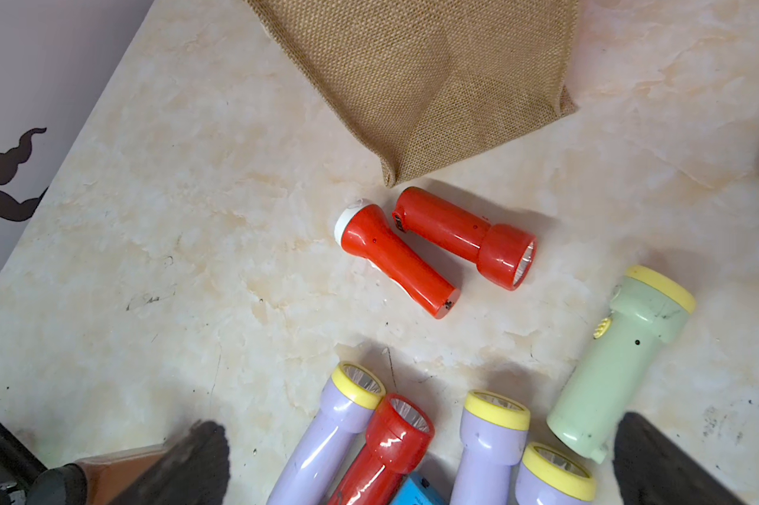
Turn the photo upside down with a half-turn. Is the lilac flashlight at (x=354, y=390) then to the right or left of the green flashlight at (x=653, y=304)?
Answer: right
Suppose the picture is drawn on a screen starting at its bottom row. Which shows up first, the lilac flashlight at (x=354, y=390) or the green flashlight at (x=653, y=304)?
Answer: the lilac flashlight
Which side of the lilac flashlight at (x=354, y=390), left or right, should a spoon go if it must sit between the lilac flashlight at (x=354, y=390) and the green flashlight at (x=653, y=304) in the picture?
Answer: right
